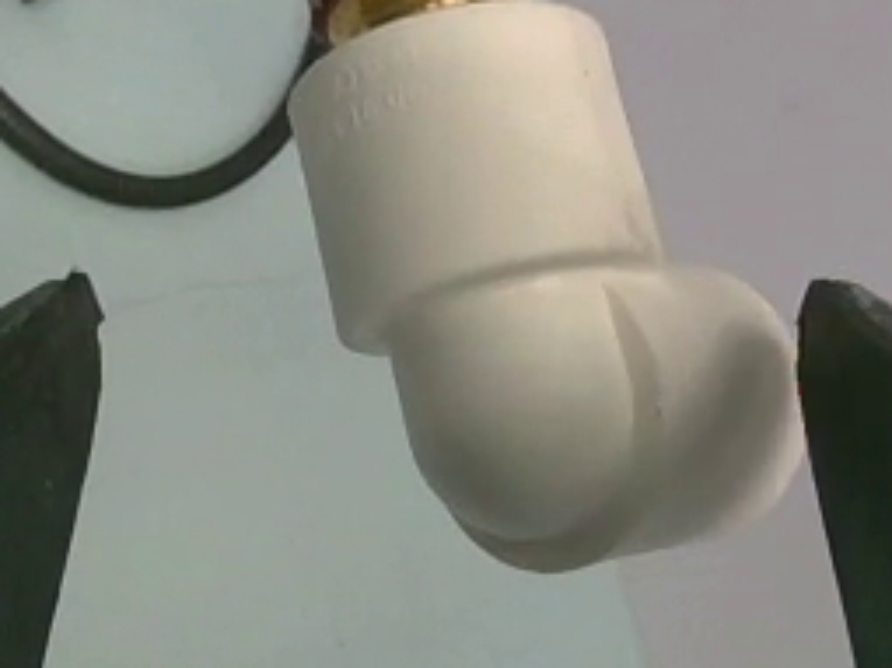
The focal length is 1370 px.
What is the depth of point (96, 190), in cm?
53.4
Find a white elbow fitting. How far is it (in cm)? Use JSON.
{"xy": [599, 396], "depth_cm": 13.5}
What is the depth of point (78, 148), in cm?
54.1
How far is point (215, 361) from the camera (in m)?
0.56
